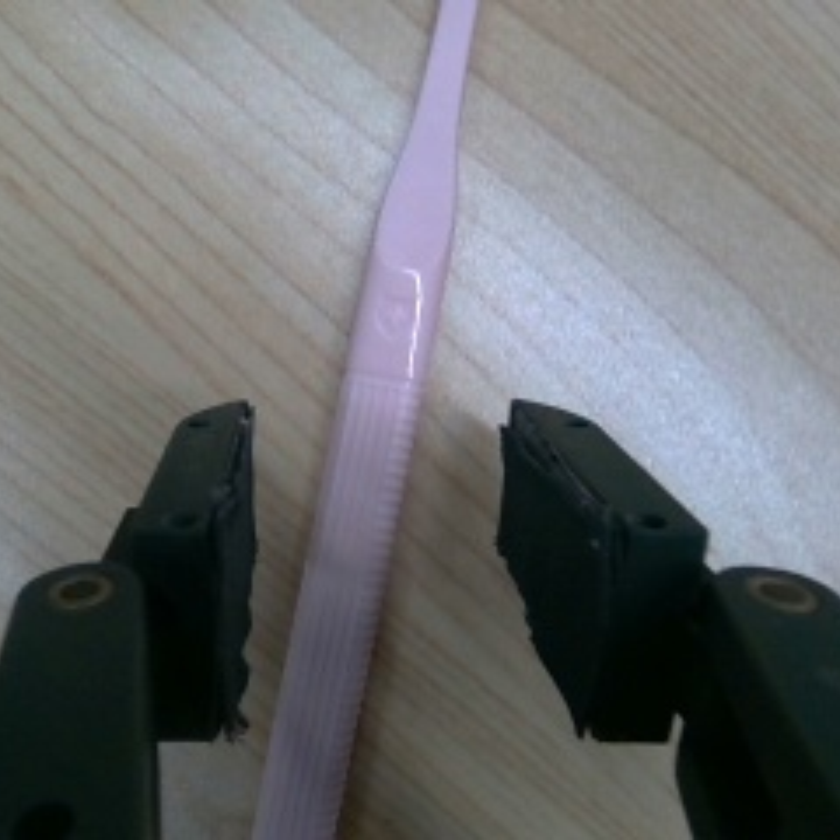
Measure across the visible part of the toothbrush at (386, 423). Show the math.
Physical span ≈ 1.3 cm
Opposite edges: (336, 413), (414, 429)
Apparent span = √((414 − 336)² + (429 − 413)²) = 80 px
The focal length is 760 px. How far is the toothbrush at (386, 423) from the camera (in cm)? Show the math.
Depth = focal length × physical span / apparent span = 760 × 1.3 / 80 = 12.3 cm
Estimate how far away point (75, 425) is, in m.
0.128
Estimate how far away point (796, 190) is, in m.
0.117
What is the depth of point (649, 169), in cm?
11.9
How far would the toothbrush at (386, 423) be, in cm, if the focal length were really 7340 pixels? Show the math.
Depth = focal length × physical span / apparent span = 7340 × 1.3 / 80 = 119.3 cm
